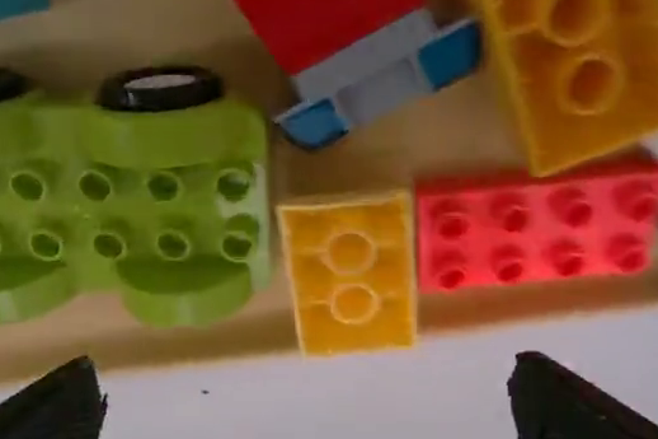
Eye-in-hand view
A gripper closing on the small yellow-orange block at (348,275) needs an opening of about 3.1 cm.
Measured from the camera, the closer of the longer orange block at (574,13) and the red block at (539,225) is the longer orange block.
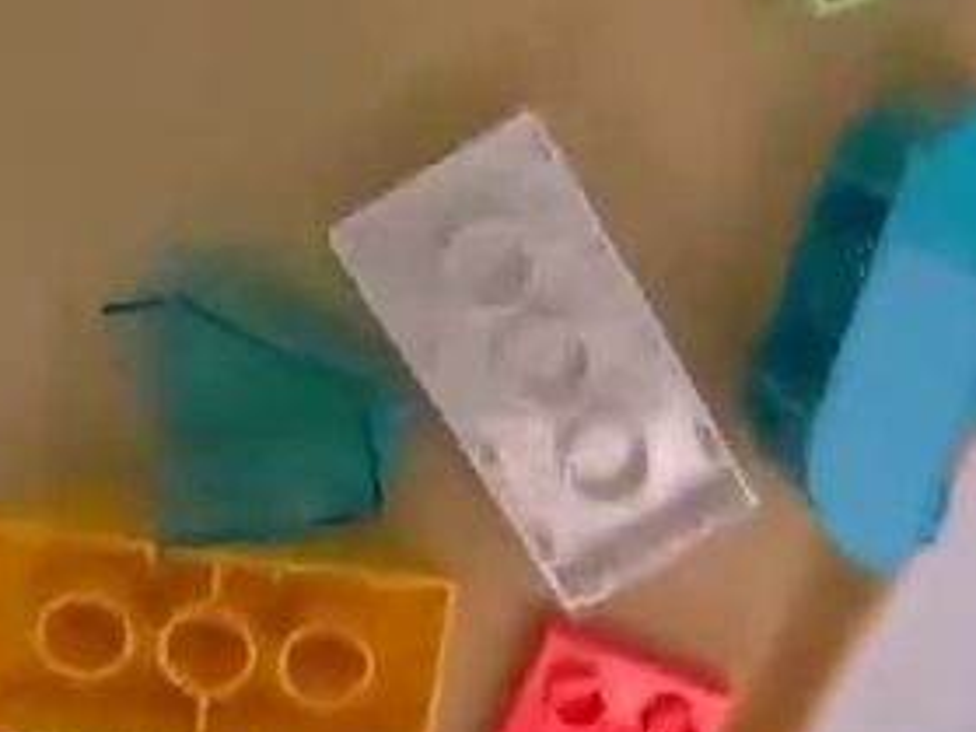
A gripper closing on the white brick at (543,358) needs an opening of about 3.2 cm.
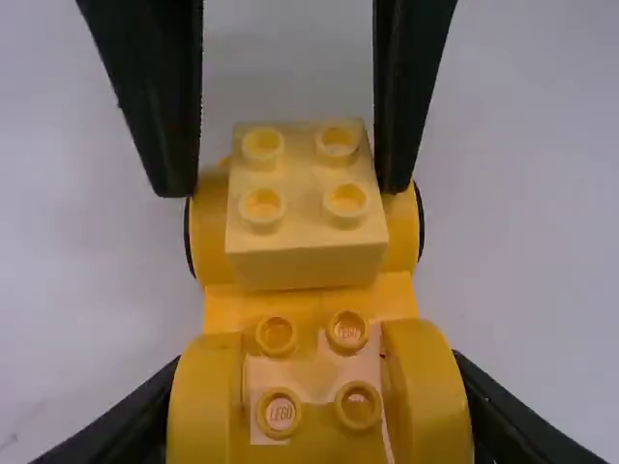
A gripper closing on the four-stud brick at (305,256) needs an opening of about 3.2 cm.
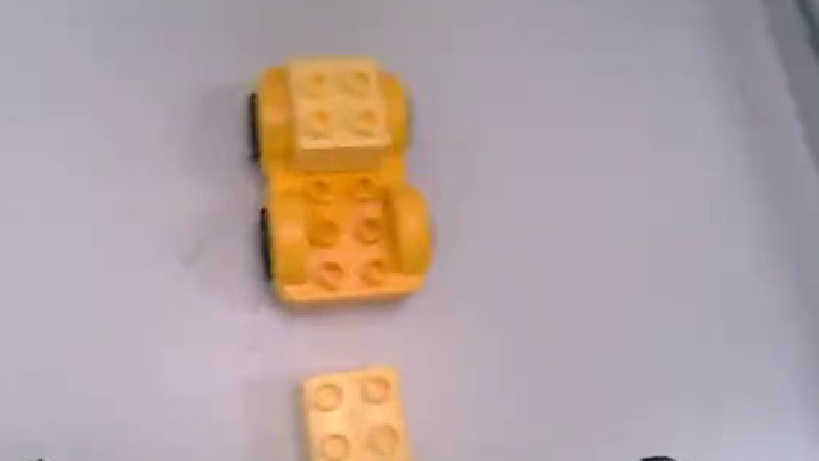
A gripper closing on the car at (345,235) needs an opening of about 5.3 cm.
